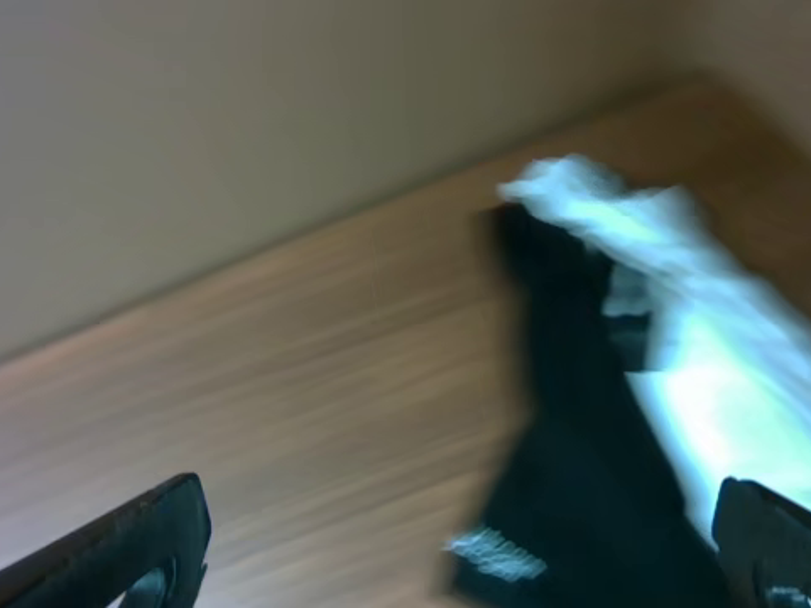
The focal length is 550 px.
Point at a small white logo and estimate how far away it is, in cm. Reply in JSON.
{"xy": [502, 559], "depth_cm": 31.5}
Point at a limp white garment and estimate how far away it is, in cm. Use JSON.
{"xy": [754, 404], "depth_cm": 29.9}
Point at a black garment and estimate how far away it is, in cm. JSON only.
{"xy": [585, 507], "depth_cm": 31.7}
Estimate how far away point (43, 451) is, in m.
0.403
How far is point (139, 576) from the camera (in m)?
0.075
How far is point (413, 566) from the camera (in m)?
0.325
